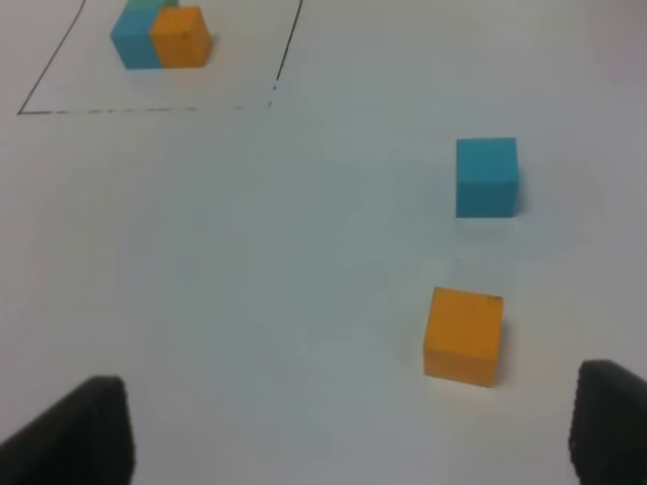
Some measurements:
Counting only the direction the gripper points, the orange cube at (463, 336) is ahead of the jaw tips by 7.9in.
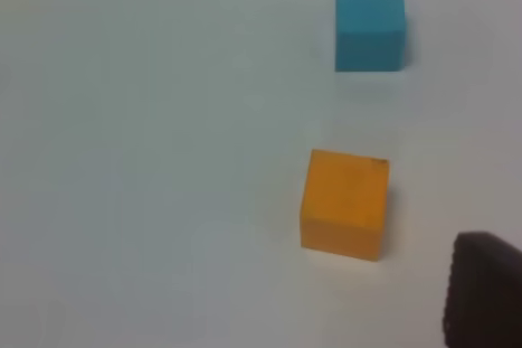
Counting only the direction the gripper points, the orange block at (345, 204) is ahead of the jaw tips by 7.9in.
